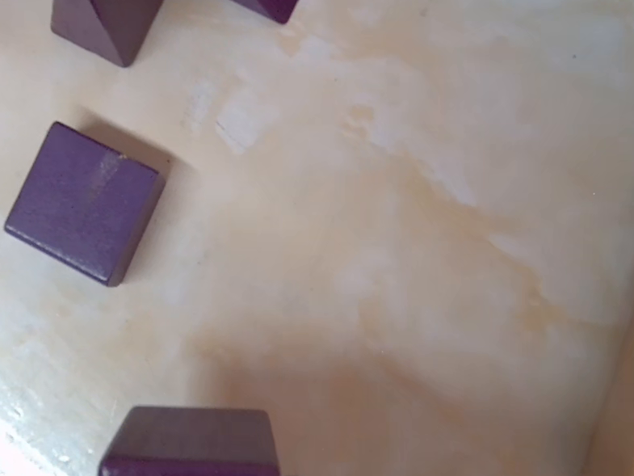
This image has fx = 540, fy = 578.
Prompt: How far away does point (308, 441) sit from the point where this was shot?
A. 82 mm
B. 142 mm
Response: B

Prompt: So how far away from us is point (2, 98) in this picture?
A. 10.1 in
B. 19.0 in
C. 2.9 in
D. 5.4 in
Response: D

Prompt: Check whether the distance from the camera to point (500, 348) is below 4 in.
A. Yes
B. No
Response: B

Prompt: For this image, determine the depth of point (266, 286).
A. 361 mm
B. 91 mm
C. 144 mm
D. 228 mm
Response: C

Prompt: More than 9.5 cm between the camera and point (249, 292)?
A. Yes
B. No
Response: A

